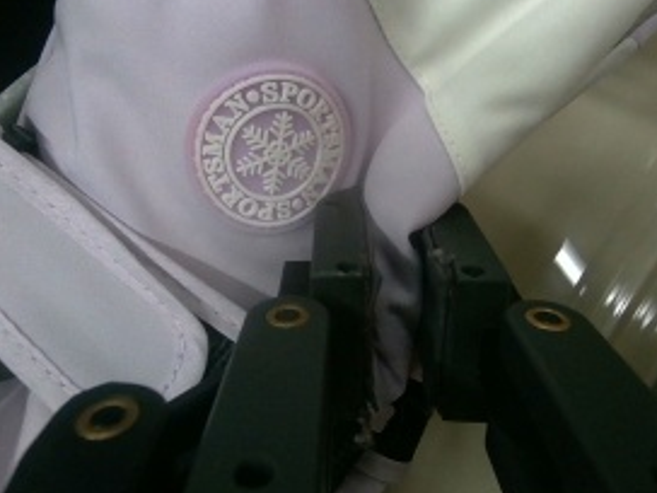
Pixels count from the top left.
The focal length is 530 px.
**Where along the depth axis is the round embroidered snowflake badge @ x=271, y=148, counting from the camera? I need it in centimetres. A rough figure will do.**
9cm.

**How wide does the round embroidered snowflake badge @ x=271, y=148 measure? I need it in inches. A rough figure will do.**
1in.

